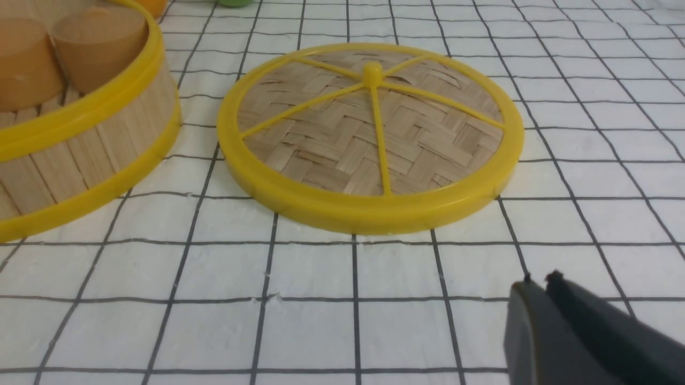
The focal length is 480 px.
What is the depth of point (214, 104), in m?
0.406
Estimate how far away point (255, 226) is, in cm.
30.6
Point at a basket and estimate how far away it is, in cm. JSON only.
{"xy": [80, 145], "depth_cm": 28.6}
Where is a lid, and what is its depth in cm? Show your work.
Position in the image: (368, 128)
Edge pixels: (219, 139), (523, 139)
Span in the image = 523 - 219 = 304 px
True span ~ 21.1 cm
Distance = focal length * true span / span in the image = 480 * 21.1 / 304 = 33.3 cm
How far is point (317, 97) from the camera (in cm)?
35.5
